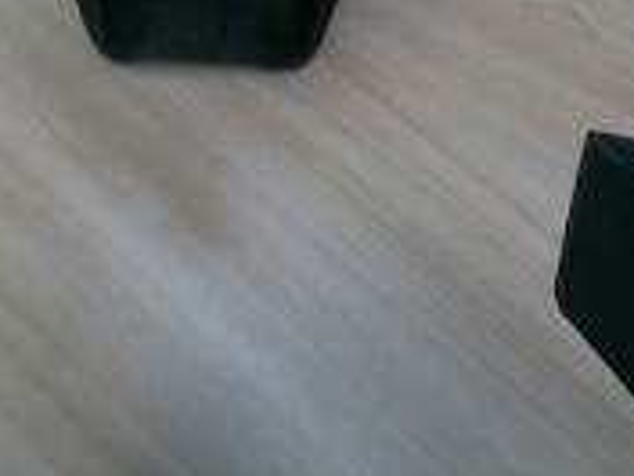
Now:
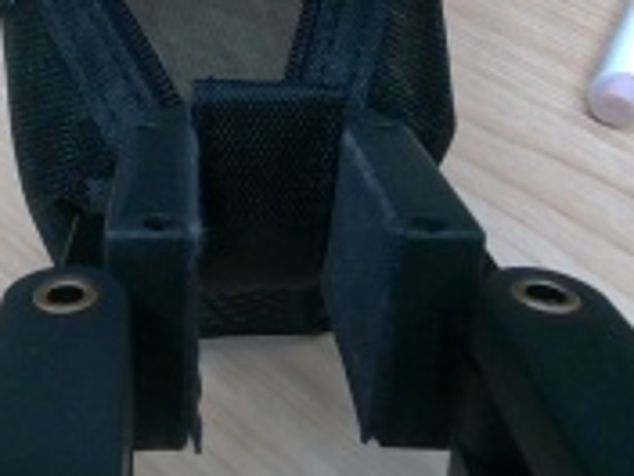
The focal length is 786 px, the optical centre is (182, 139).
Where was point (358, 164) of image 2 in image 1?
on the gripper
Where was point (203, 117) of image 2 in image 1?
moved
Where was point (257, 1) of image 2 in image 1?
out of view
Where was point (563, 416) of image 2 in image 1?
on the gripper
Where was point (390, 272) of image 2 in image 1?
on the gripper
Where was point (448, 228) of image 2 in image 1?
on the gripper
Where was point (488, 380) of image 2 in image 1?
on the gripper
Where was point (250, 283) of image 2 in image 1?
on the gripper
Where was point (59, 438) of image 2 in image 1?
on the gripper
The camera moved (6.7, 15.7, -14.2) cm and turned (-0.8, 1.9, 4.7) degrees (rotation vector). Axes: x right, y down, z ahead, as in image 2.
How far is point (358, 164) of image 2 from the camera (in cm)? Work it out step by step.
Same point in image 1: it moves with the camera, so can't triangulate
Estimated depth ≈ 8.8 cm
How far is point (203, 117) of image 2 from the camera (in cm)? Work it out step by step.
Same point in image 1: it moved, so can't triangulate
Estimated depth ≈ 9.5 cm
